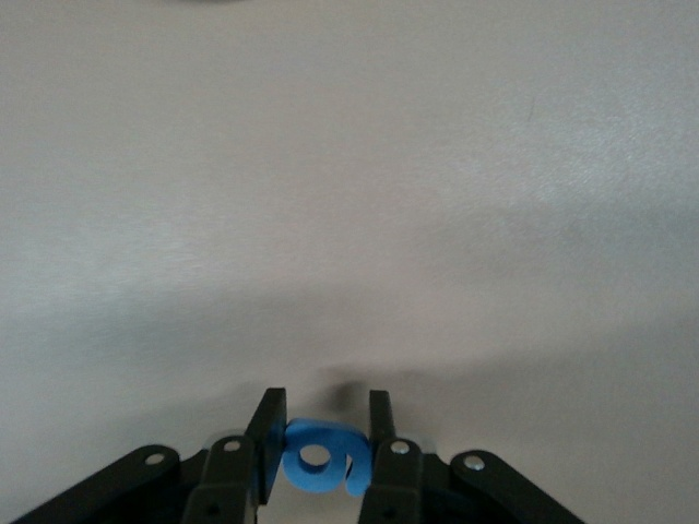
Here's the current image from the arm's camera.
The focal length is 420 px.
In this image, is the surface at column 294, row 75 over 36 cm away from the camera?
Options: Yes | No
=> No
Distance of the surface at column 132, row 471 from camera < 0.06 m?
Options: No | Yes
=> No
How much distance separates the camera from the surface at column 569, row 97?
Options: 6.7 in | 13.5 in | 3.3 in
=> 6.7 in
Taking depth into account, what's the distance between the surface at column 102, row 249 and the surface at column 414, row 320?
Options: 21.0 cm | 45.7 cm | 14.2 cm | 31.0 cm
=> 14.2 cm
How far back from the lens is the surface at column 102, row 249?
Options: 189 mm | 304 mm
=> 189 mm
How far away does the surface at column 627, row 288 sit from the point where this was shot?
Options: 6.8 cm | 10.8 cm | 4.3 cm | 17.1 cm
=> 17.1 cm
